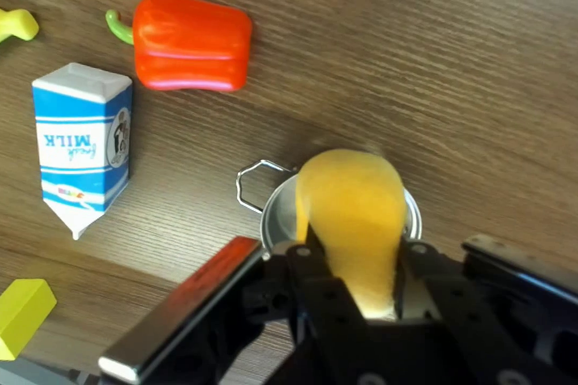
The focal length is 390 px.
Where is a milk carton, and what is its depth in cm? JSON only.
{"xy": [83, 94], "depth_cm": 20.5}
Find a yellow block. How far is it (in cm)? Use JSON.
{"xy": [4, 329], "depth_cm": 30.0}
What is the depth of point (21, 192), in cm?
29.3
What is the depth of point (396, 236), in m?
0.148
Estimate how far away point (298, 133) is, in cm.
24.5
